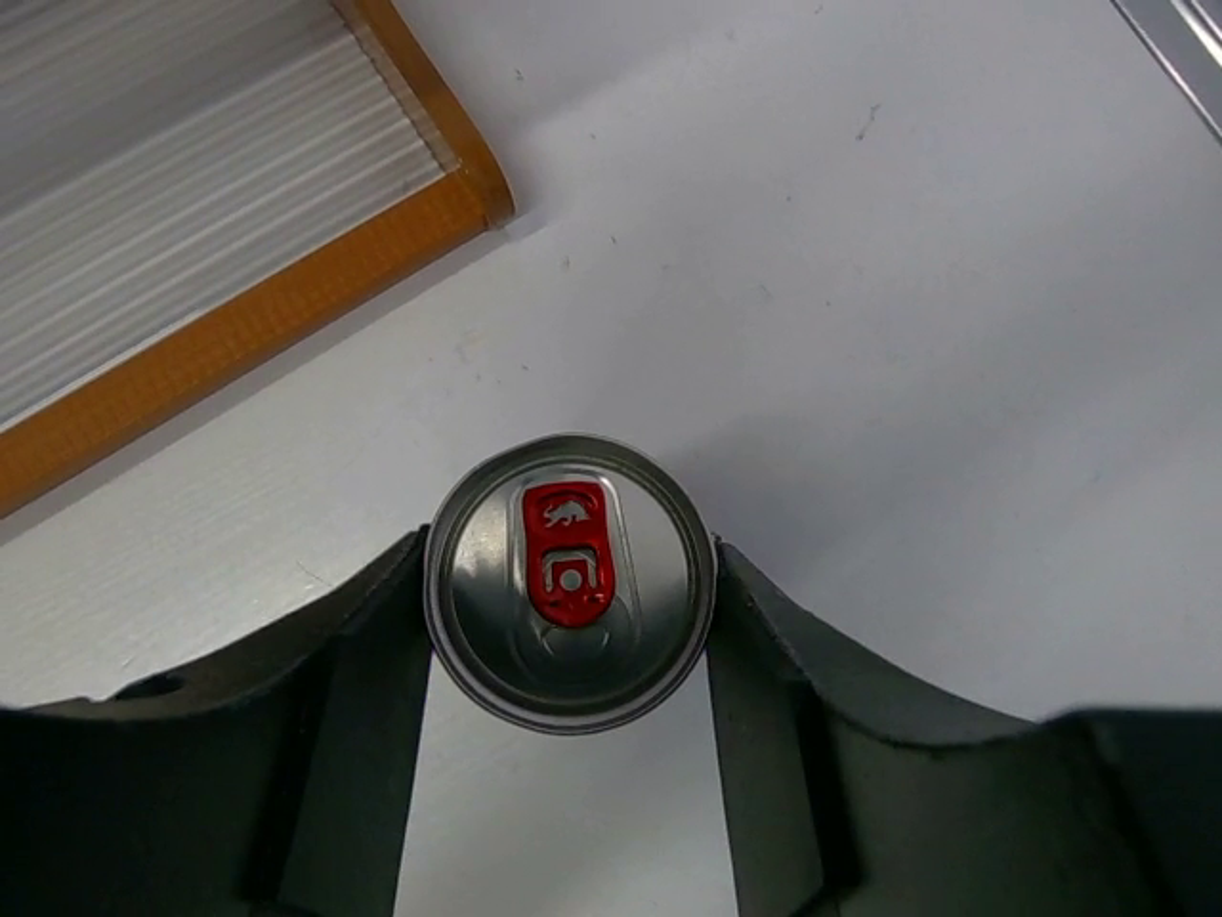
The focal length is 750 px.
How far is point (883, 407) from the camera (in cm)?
27.3
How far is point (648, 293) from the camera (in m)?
0.274
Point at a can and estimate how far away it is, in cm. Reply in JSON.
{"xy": [569, 558], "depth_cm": 13.1}
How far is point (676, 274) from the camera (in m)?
0.276
